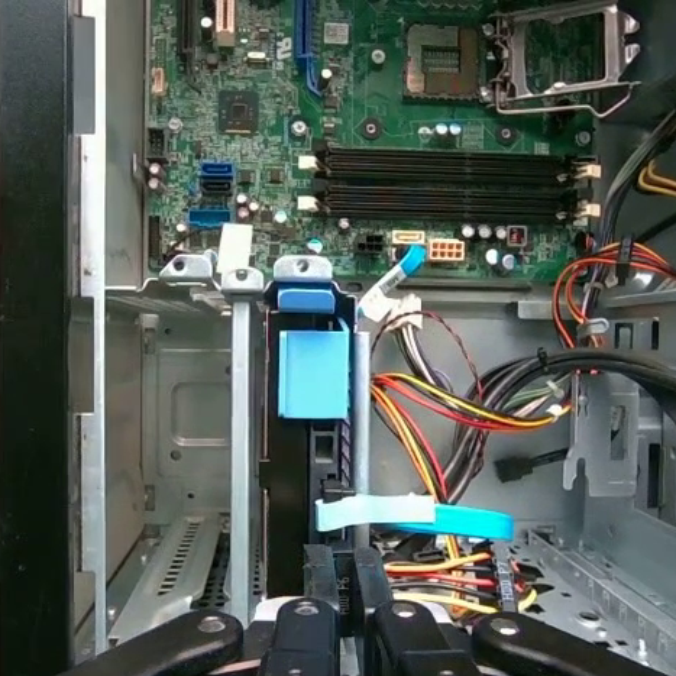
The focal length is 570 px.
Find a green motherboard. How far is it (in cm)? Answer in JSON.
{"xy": [390, 78], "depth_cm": 31.5}
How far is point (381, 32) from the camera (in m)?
0.314
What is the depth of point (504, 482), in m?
0.338
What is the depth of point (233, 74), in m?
0.309
